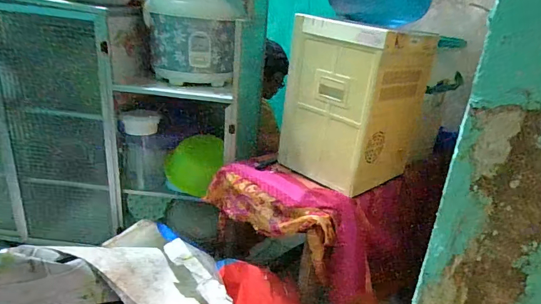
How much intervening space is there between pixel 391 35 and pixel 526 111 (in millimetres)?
621

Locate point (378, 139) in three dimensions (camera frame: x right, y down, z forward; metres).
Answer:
(0.283, -0.033, 1.000)

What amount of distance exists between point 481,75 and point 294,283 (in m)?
0.86

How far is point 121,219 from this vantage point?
4.346 ft

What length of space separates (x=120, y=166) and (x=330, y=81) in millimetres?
697

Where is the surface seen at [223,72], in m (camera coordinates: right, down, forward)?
(-0.147, -0.253, 1.295)

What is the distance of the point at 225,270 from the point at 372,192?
1.548ft

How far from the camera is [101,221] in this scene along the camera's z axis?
150.5cm

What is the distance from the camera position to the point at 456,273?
1.164ft

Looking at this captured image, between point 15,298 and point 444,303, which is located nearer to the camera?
point 444,303

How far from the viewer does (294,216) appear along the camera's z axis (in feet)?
3.08

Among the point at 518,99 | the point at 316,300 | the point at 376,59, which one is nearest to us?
the point at 518,99

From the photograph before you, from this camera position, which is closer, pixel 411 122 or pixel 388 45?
pixel 388 45

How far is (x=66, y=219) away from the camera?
1.40 metres

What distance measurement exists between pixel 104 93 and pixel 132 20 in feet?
0.73

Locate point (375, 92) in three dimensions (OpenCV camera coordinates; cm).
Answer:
(25.4, -14.4, 93.1)

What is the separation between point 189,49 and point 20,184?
0.66 metres

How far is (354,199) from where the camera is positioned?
1017mm

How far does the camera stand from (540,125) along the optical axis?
0.947ft

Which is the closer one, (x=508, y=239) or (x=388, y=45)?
(x=508, y=239)

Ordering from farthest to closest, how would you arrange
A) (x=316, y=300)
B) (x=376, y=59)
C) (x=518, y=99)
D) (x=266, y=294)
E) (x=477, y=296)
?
(x=266, y=294), (x=316, y=300), (x=376, y=59), (x=477, y=296), (x=518, y=99)

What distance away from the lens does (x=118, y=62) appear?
1.16m

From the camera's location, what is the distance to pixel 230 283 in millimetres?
1112
